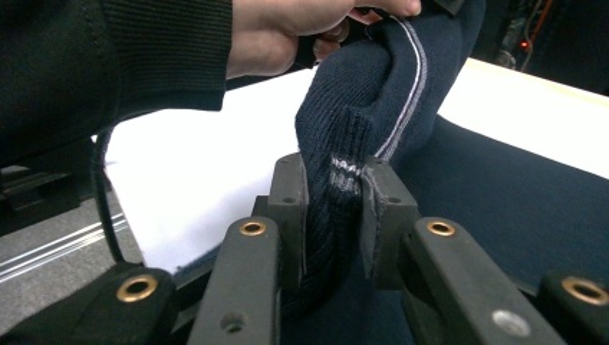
Input: farther from camera: the spot at <76, 281> than the spot at <428, 187>?
Output: yep
Input: How far into the scene is the spot at <473, 114>, counting from the camera? Roughly is fine.
Output: 35 cm
Input: Using depth, how far is the spot at <216, 147> from the spot at <76, 281>? Roughly is fine.
Output: 92 cm
Input: How far apart, point to point, are the spot at <78, 84> and the spot at <473, 114>? Roughly is fine.
Output: 37 cm
Input: Looking at this photo, is the spot at <17, 210> or the spot at <78, 84> farther from where the picture was taken?
Output: the spot at <17, 210>
Input: If you measured from the camera, would the spot at <121, 68> or the spot at <216, 147> be closer?
Output: the spot at <121, 68>
Input: Tell me how far it is between the spot at <121, 68> and the spot at <17, 210>. Roughly is fine.
Output: 131 cm
